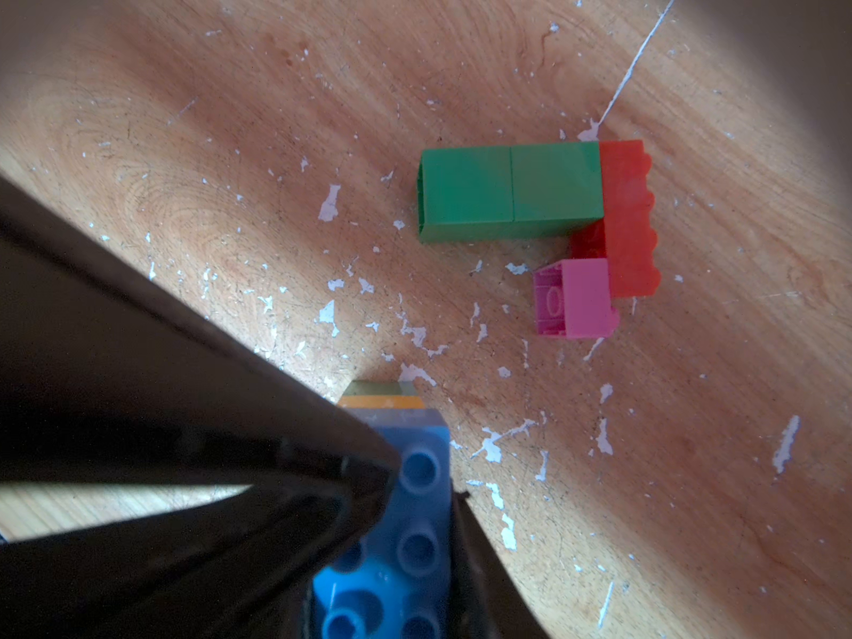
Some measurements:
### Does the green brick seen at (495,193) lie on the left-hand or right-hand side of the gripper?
right

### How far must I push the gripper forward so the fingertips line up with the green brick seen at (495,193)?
95 mm

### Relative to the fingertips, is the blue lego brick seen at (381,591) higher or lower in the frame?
lower

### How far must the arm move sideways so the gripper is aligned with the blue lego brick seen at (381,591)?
1 mm left

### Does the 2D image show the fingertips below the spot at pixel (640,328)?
yes

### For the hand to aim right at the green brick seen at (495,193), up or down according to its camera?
up

